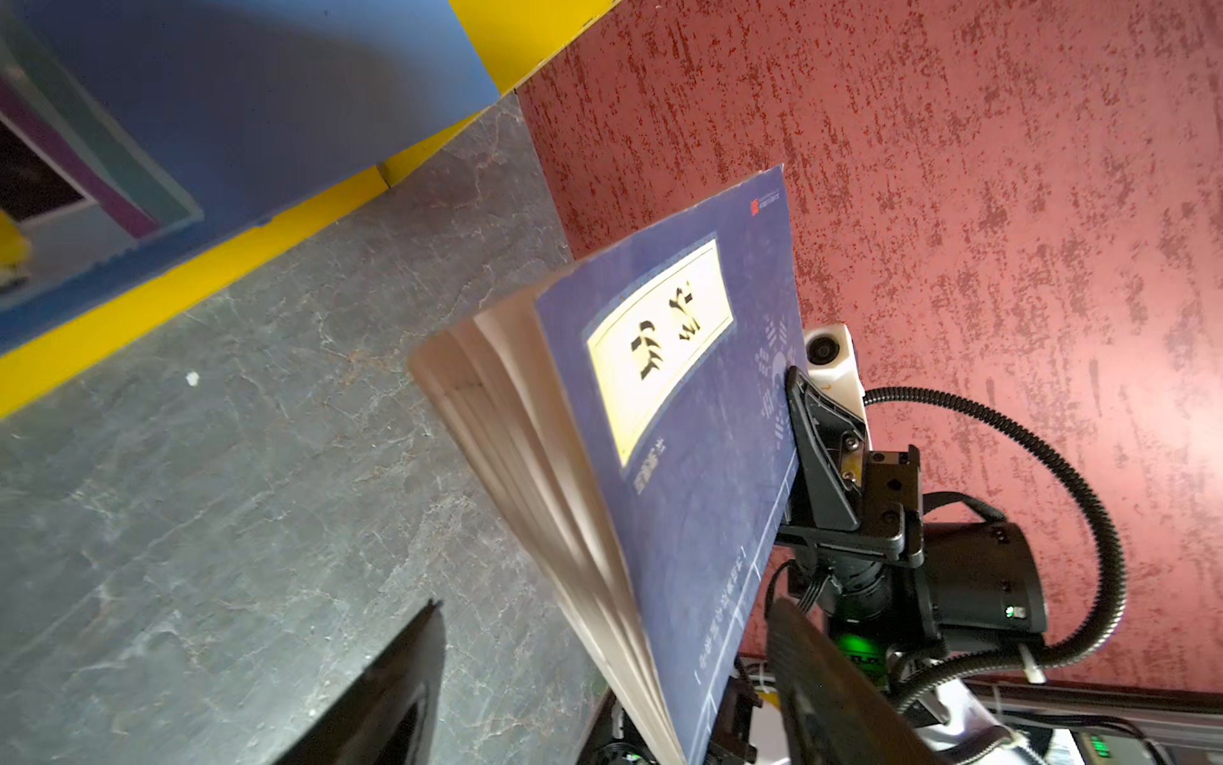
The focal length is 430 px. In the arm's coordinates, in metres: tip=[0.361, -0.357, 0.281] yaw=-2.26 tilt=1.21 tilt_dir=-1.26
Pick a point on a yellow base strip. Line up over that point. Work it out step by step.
Yellow base strip: pixel (134, 317)
Where the gripper would land: (195, 613)
Offset right in the image: about -0.071 m
Offset up in the image: about 0.132 m
Image right, in the arm's axes = (cos(yaw), sin(yaw)) = (cos(-2.26), sin(-2.26)) = (-0.636, -0.772)
Image up, in the arm's axes = (-sin(yaw), cos(yaw)) = (0.772, -0.636)
Move = offset right * image right + offset up * image up = -0.071 * (-0.636, -0.772) + 0.132 * (0.772, -0.636) = (0.147, -0.029) m
Goal = tip + move = (0.361, -0.357) + (0.147, -0.029) = (0.508, -0.386) m
Length of the move = sqrt(0.147^2 + (-0.029)^2) = 0.150 m
Lined up to begin with (within 0.02 m)? 0.150 >= 0.02, so no
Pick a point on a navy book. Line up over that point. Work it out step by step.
Navy book: pixel (634, 362)
Where the gripper would land: (195, 613)
Offset right in the image: about -0.002 m
Offset up in the image: about 0.057 m
Image right, in the arm's axes = (cos(yaw), sin(yaw)) = (cos(-2.26), sin(-2.26)) = (-0.636, -0.772)
Image up, in the arm's axes = (-sin(yaw), cos(yaw)) = (0.772, -0.636)
Move = offset right * image right + offset up * image up = -0.002 * (-0.636, -0.772) + 0.057 * (0.772, -0.636) = (0.045, -0.035) m
Goal = tip + move = (0.361, -0.357) + (0.045, -0.035) = (0.406, -0.392) m
Length of the move = sqrt(0.045^2 + (-0.035)^2) = 0.057 m
Lined up to begin with (within 0.02 m)? 0.057 >= 0.02, so no
